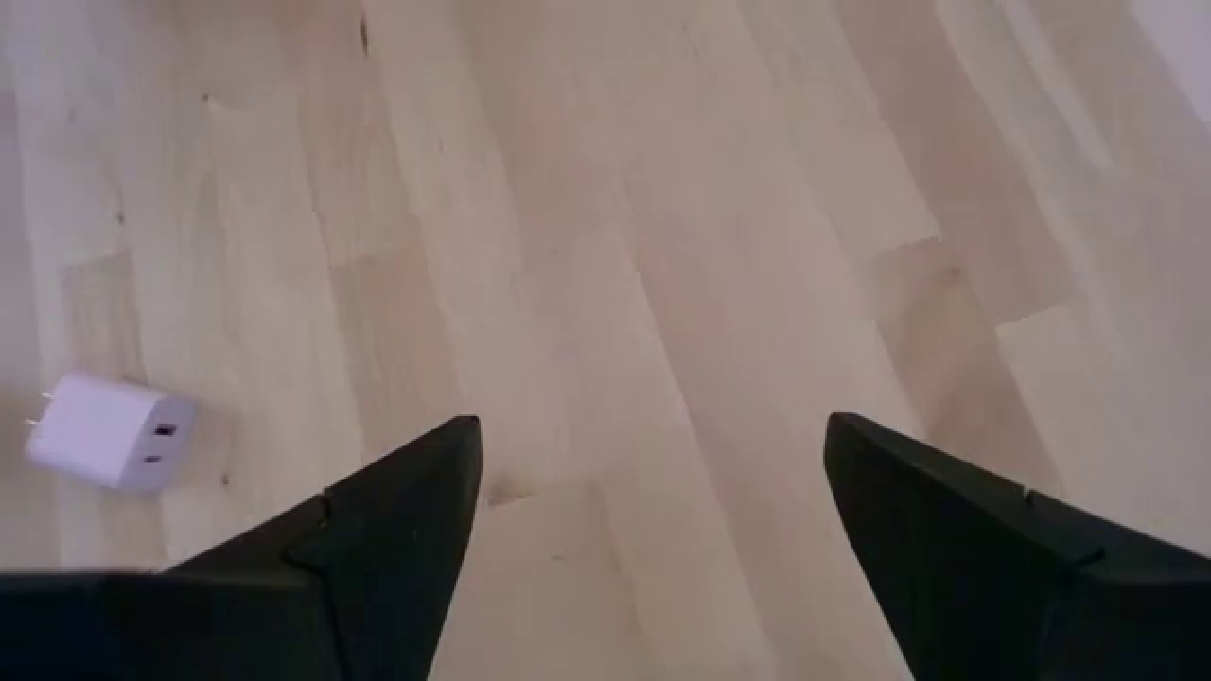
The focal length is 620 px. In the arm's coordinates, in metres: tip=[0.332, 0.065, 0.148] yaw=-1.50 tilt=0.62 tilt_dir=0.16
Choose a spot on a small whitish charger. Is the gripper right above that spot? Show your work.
Small whitish charger: pixel (105, 434)
Spot straight below the gripper: (651, 479)
Offset right in the picture ≈ -0.224 m
Offset up in the picture ≈ 0.016 m
Picture right, in the arm's axes = (cos(yaw), sin(yaw)) = (cos(-1.50), sin(-1.50)) = (0.071, -0.997)
Picture up, in the arm's axes = (-sin(yaw), cos(yaw)) = (0.997, 0.071)
Move = offset right · picture right + offset up · picture up = -0.224 · (0.071, -0.997) + 0.016 · (0.997, 0.071) = (0.000, 0.224) m
New position = tip + move = (0.332, 0.065) + (0.000, 0.224) = (0.332, 0.289) m
Length of the move = √(0.000² + 0.224²) = 0.224 m
Lined up (within 0.02 m)? 0.224 ≥ 0.02, so no
